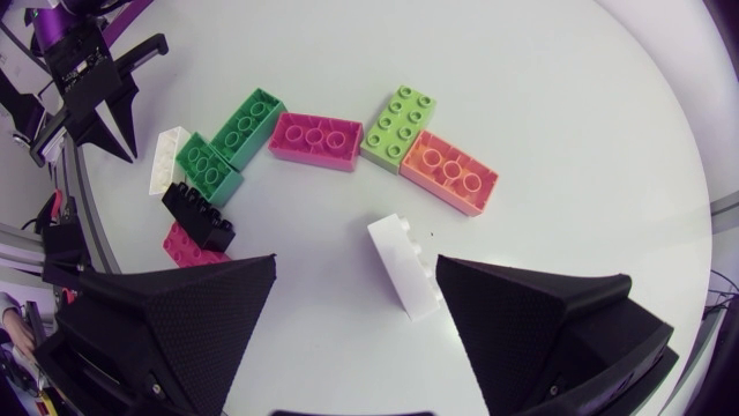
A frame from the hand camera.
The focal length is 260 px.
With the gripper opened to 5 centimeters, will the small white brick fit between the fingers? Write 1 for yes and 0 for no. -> 1
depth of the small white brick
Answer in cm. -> 14.5
